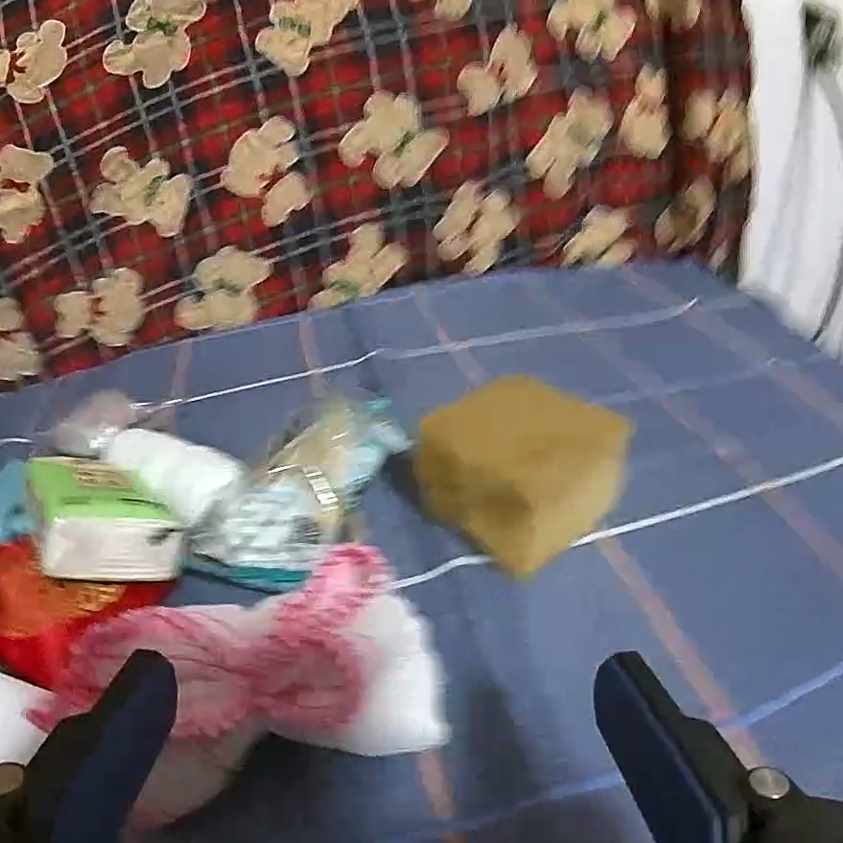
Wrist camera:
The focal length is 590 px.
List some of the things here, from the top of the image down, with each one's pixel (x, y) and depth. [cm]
- yellow sponge block: [524, 467], 19.0 cm
- white rolled cloth: [189, 478], 22.9 cm
- green and white box: [94, 522], 17.7 cm
- pink and white cloth: [340, 661], 13.7 cm

